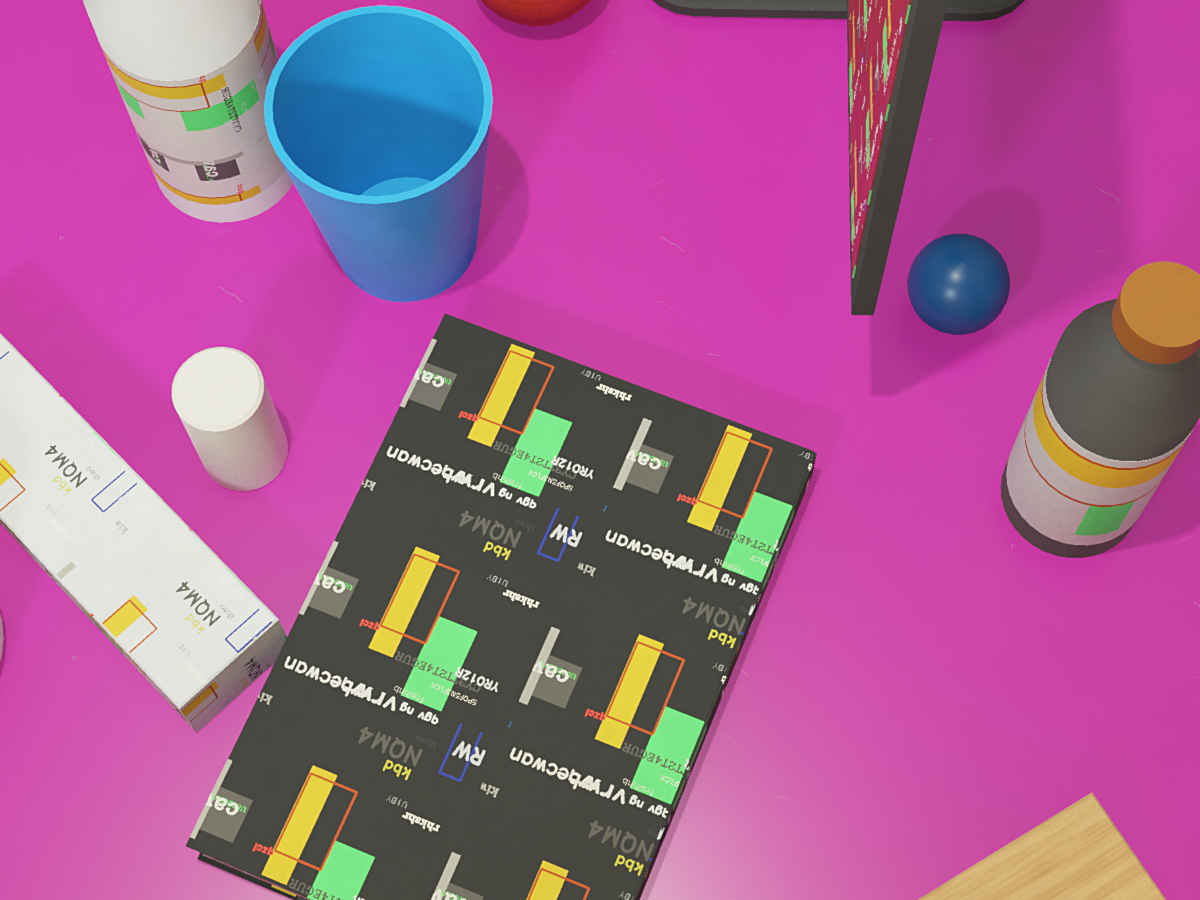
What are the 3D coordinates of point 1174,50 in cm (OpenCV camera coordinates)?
(24.1, -16.8, 91.9)

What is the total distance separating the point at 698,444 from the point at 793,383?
0.188 ft

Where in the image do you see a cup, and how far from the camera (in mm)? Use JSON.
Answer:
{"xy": [383, 138], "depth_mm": 873}

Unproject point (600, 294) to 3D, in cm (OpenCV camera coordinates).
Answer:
(0.0, -6.3, 88.0)

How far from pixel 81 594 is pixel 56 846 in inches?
3.64

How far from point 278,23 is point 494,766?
0.343m

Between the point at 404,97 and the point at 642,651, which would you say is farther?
the point at 404,97

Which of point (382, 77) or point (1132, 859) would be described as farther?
point (382, 77)

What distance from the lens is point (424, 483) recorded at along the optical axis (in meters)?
0.825

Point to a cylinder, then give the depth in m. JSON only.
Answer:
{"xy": [230, 418], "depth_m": 0.793}

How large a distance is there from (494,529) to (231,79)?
7.58 inches

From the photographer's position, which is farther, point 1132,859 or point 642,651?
point 642,651

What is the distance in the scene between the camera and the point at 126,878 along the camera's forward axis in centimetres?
79.4

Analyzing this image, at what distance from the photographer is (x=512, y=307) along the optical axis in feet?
2.882

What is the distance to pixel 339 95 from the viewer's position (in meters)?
0.839

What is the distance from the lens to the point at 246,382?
798 millimetres

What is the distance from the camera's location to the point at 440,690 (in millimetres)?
795

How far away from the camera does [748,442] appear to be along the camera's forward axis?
2.722 feet

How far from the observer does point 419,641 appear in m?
0.802
